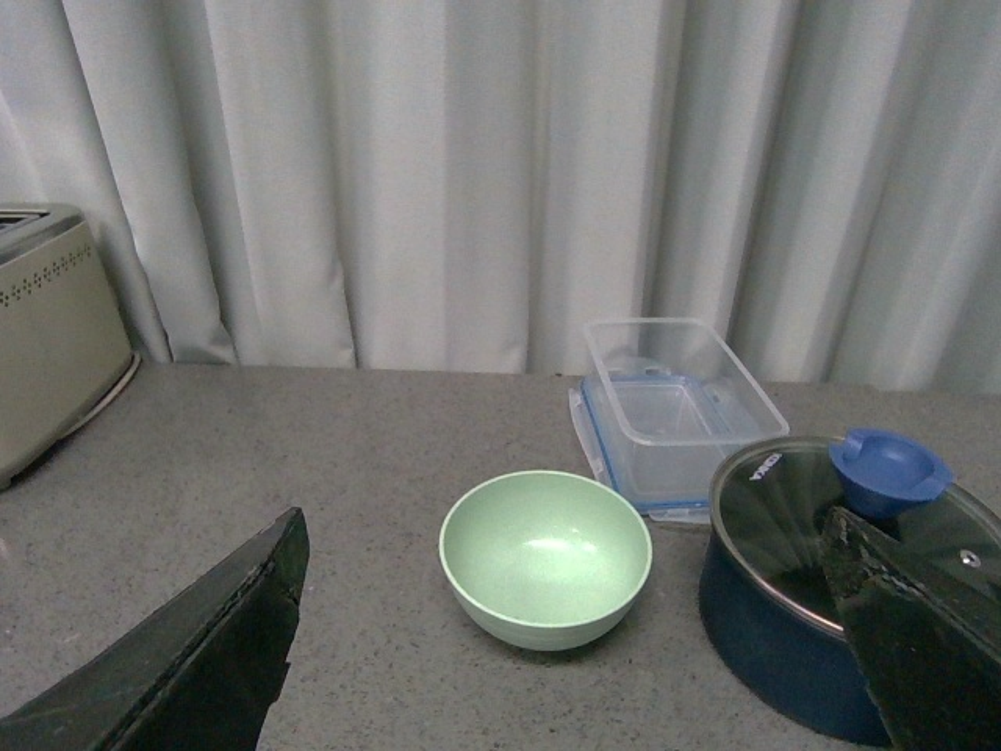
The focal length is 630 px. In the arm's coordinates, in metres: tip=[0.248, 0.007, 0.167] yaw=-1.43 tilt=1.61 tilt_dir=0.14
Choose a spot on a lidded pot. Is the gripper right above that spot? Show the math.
Lidded pot: pixel (767, 626)
Going straight down, the gripper lands: below the picture
Offset right in the picture ≈ 0.133 m
Offset up in the picture ≈ 0.161 m
Picture right, in the arm's axes = (cos(yaw), sin(yaw)) = (cos(-1.43), sin(-1.43)) = (0.140, -0.990)
Picture up, in the arm's axes = (-sin(yaw), cos(yaw)) = (0.990, 0.140)
Move = offset right × picture right + offset up × picture up = 0.133 × (0.140, -0.990) + 0.161 × (0.990, 0.140) = (0.178, -0.109) m
Goal = tip + move = (0.248, 0.007) + (0.178, -0.109) = (0.426, -0.102) m
Length of the move = √(0.178² + (-0.109)²) = 0.209 m
Lined up (within 0.02 m)? 0.209 ≥ 0.02, so no
